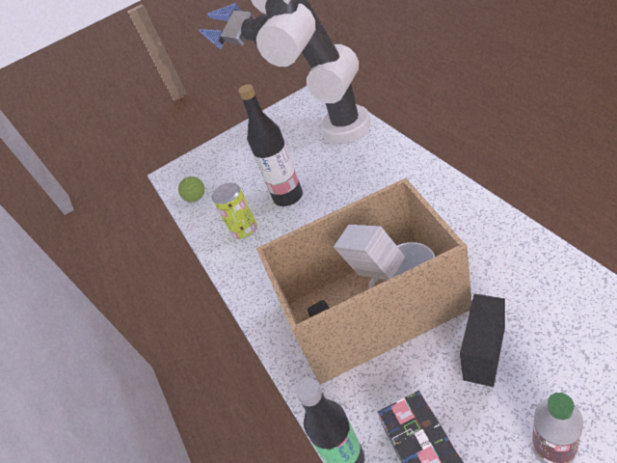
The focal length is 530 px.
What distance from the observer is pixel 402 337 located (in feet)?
3.014

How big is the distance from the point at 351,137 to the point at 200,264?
1129 millimetres

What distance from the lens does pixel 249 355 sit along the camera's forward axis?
6.140ft

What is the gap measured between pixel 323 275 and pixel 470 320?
31.1 centimetres

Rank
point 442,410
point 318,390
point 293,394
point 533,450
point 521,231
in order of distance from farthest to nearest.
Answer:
point 521,231
point 293,394
point 442,410
point 533,450
point 318,390

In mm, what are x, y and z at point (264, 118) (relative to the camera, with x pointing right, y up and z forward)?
(-92, 238, 1118)

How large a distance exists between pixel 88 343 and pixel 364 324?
0.847m

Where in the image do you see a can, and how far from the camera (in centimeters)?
(234, 210), 115.8 centimeters

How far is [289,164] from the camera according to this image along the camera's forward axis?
1199 mm

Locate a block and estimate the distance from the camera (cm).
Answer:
[369, 251], 84.5 cm

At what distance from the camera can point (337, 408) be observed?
71.5 cm

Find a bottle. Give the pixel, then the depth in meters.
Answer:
(328,425), 0.695 meters

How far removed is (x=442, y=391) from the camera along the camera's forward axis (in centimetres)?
85.6

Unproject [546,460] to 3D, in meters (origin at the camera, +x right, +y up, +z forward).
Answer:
(0.327, -0.315, 0.732)

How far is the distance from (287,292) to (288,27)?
55.2 centimetres

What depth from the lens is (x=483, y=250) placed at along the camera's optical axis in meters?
1.023

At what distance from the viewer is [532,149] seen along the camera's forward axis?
2200 millimetres

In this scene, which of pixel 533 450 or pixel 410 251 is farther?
pixel 410 251

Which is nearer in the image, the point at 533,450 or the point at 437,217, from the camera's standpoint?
the point at 533,450

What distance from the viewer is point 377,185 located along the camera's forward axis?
1227 millimetres
